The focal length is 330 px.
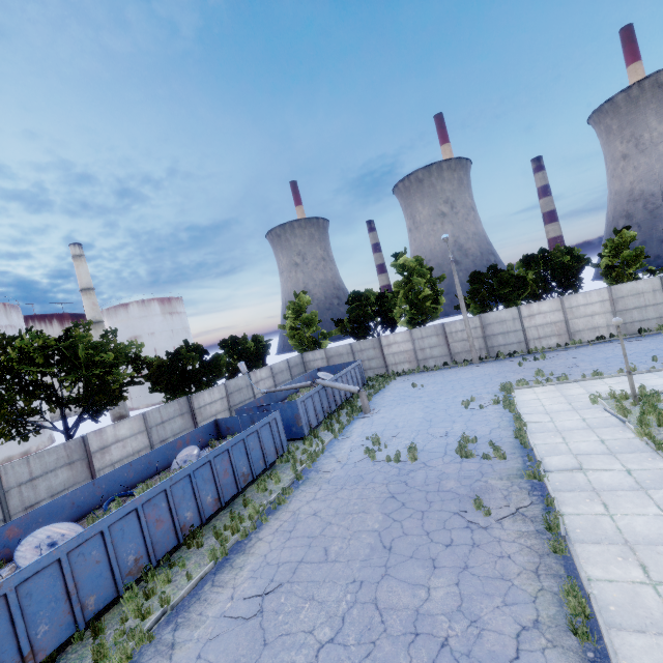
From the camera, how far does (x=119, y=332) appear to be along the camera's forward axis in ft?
175

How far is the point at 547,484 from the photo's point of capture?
920 centimetres

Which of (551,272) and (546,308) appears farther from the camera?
(551,272)

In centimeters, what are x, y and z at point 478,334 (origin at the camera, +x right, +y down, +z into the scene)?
(1216, 21, 2750)

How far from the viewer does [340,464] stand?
14.1 meters

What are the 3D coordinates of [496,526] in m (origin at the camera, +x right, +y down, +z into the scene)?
(4.12, 4.87, 8.27)

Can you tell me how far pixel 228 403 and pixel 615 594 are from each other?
21.3m

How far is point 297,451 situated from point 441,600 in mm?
11133

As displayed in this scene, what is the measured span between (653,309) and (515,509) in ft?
77.4

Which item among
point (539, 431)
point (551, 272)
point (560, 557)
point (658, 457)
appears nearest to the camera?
point (560, 557)

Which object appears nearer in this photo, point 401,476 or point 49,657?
point 49,657

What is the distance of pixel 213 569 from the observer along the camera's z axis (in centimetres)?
932

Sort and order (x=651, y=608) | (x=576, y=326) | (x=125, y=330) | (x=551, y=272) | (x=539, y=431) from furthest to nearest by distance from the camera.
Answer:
1. (x=125, y=330)
2. (x=551, y=272)
3. (x=576, y=326)
4. (x=539, y=431)
5. (x=651, y=608)

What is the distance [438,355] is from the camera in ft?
95.3

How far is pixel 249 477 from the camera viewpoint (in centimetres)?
1407

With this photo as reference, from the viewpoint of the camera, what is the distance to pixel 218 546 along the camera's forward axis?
10375 mm

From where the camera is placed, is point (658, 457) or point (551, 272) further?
point (551, 272)

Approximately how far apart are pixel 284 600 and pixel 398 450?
6.91 m

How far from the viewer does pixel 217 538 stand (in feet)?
34.8

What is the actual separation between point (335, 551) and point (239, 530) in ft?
12.2

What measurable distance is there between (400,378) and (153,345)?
143 feet

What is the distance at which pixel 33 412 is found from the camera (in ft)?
59.8

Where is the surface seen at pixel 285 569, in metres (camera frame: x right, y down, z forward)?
(-1.20, 6.18, 8.62)
